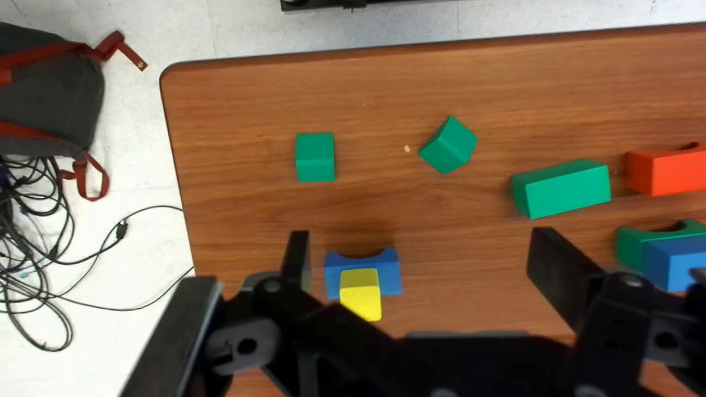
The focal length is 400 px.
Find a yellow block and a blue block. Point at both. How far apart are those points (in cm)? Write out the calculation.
Yellow block: pixel (359, 280), depth ~ 29.9 cm
Blue block: pixel (383, 262), depth ~ 31.9 cm
Difference across the image ~ 2.2 cm
Depth difference = 31.9 - 29.9 = 2.0 cm
Total distance = sqrt(difference across the image**2 + depth difference**2) = sqrt(2.2**2 + 2.0**2) = 3.0 cm
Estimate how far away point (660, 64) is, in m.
0.301
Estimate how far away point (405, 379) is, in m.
0.073
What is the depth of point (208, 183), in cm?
33.0
